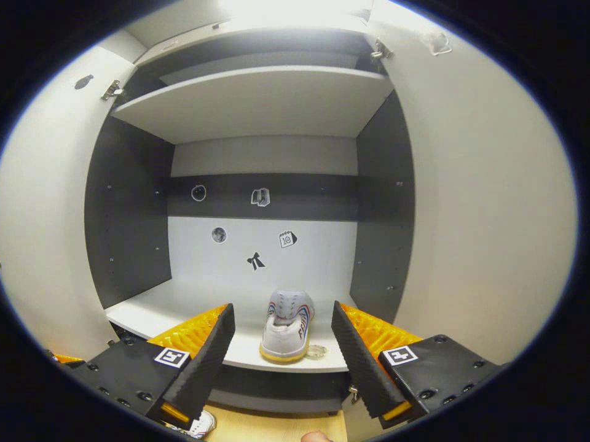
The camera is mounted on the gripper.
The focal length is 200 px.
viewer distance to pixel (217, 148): 44.3 cm
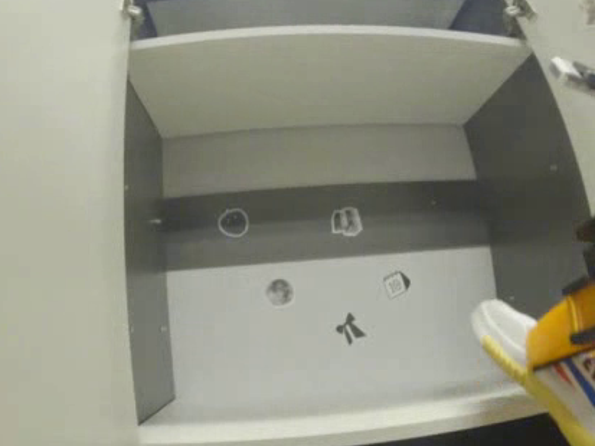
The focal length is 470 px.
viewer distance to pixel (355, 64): 64.6 cm
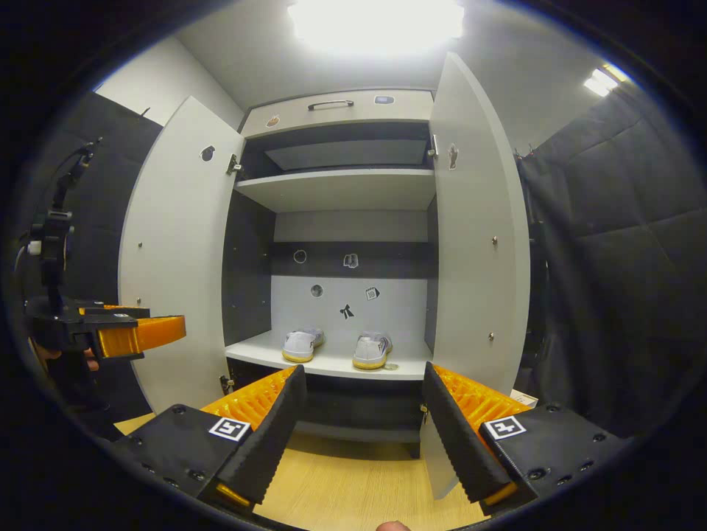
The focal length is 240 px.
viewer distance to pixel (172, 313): 32.7 cm
